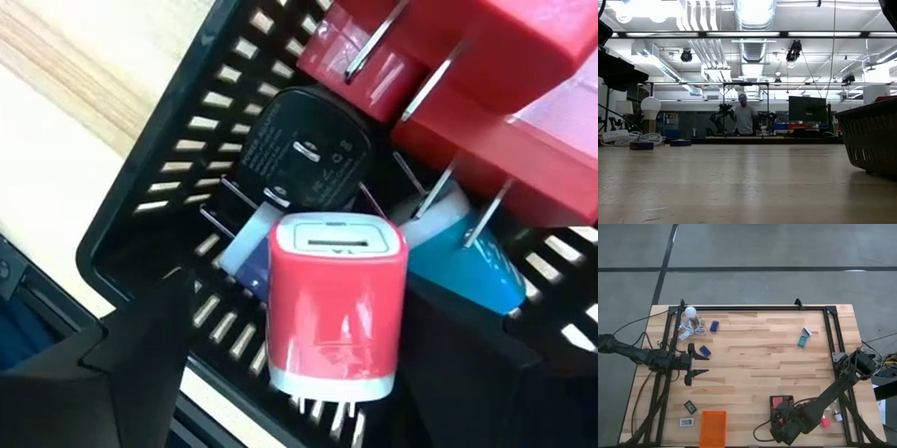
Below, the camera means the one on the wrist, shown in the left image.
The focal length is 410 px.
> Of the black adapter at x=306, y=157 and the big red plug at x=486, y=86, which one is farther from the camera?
The black adapter.
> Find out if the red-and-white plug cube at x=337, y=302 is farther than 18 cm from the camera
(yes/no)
No.
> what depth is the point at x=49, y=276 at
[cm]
17.1 cm.
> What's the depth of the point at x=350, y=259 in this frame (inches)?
3.2 in.
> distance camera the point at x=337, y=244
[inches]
3.3 in.
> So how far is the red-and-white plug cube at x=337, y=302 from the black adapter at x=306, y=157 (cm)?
4.1 cm.
